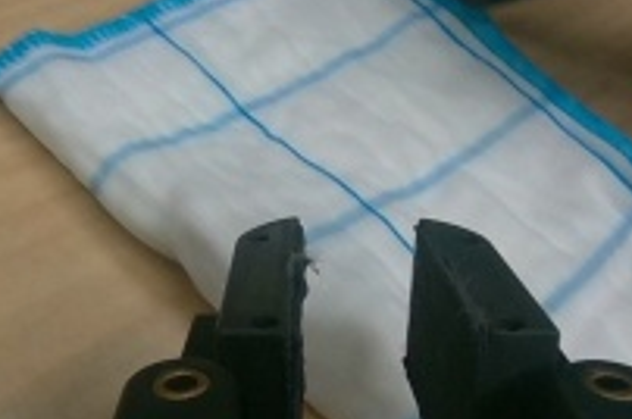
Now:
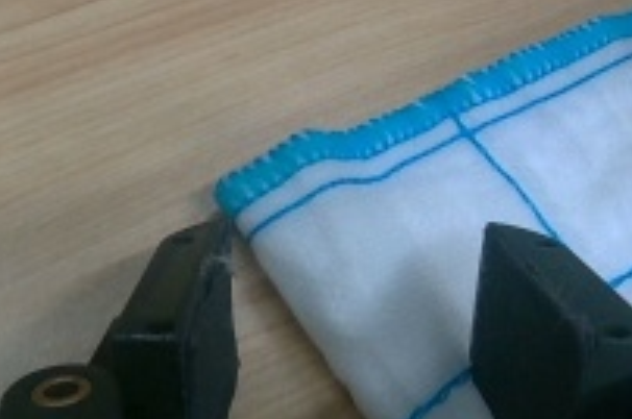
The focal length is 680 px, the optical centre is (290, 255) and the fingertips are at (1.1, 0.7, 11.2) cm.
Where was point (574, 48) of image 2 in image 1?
out of view
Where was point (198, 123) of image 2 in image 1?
out of view
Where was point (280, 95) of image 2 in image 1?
[29, 23]
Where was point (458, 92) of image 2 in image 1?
[151, 7]
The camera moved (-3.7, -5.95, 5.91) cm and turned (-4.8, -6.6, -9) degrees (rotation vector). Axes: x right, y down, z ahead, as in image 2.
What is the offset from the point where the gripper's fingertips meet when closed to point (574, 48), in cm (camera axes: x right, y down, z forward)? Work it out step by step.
In image 1: out of view, so can't triangulate
Depth ≈ 14.1 cm
Right of the camera = (x - centre x) * depth / focal length = (574 - 290) * 14.1 / 680 = 5.9 cm
Down from the camera = (y - centre y) * depth / focal length = (48 - 255) * 14.1 / 680 = -4.3 cm
From the fingertips = (right, down, depth) - fingertips = (5.9, -4.3, 14.1) - (1.1, 0.7, 11.2) = (4.8, -5.0, 2.9) cm
Is that point where the fingertips would close? no
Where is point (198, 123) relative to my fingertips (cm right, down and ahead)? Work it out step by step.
In image 1: out of view, so can't triangulate
Depth ≈ 12.6 cm
Right of the camera = (x - centre x) * depth / focal length = (198 - 290) * 12.6 / 680 = -1.7 cm
Down from the camera = (y - centre y) * depth / focal length = (123 - 255) * 12.6 / 680 = -2.4 cm
From the fingertips = (right, down, depth) - fingertips = (-1.7, -2.4, 12.6) - (1.1, 0.7, 11.2) = (-2.8, -3.1, 1.4) cm
Is that point where the fingertips would close? no
